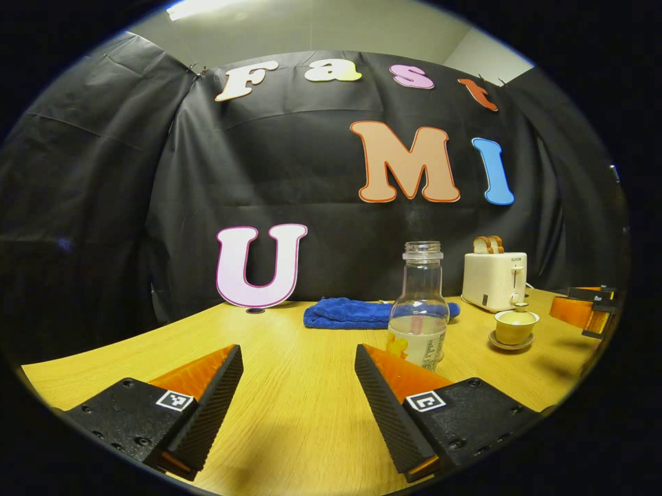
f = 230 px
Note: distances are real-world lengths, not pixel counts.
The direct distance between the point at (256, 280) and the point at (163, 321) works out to 40.7 cm.
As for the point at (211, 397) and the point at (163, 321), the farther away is the point at (163, 321).
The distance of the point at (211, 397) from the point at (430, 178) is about 74.7 cm.
